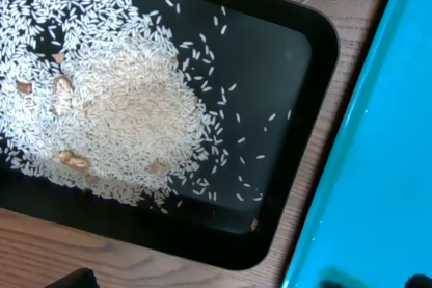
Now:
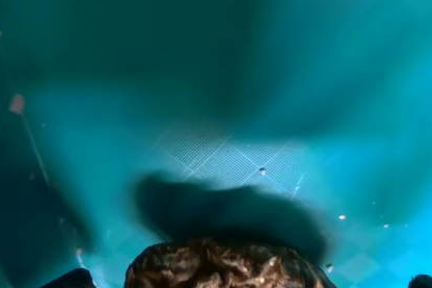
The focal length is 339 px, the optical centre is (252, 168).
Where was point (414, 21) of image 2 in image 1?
[418, 250]
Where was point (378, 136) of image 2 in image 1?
[401, 277]
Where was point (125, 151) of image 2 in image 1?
[331, 258]
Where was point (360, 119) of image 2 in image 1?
[398, 270]
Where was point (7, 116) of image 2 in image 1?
[310, 241]
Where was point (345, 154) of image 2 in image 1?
[390, 279]
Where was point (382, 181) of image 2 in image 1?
out of view
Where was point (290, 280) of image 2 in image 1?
out of view
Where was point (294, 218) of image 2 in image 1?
out of view
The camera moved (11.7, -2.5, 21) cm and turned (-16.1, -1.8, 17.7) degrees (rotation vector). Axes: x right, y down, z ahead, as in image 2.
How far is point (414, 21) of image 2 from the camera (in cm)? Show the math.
In image 1: (418, 250)
Lens distortion: small
With the camera's turn undone = (418, 250) rotated by (16.1, 1.8, -17.7) degrees = (433, 99)
Parallax in y = 99 − 21 = 78 px
Pixels from centre = 99 − 168 = -69 px
Depth = (focal length × move down − pixels from centre × move ahead) ÷ parallax = (339 × (-2.5) − (-69) × 21) ÷ 78 = (-847.5 − (-1449)) ÷ 78 = 601.5 ÷ 78 = 7.7 cm
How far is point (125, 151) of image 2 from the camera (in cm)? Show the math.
In image 1: (331, 258)
Lens distortion: small
With the camera's turn undone = (331, 258) rotated by (16.1, 1.8, -17.7) degrees = (349, 133)
Parallax in x = 349 − 125 = 224 px
Pixels from centre = 349 − 252 = 97 px
Depth = (focal length × move right − pixels from centre × move ahead) ÷ parallax = (339 × 11.7 − 97 × 21) ÷ 224 = (3966.3 − 2037) ÷ 224 = 1929.3 ÷ 224 = 8.6 cm
